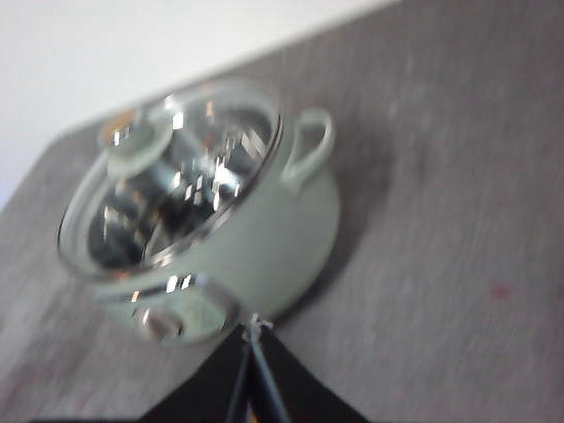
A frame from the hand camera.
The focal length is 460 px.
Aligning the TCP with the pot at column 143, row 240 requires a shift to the left.
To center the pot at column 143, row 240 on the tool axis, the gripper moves 12.3 centimeters to the left and 10.6 centimeters down.
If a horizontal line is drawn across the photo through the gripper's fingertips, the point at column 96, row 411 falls below it.
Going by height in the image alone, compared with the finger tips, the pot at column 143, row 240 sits higher.
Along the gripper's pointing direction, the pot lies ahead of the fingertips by 36.8 centimeters.
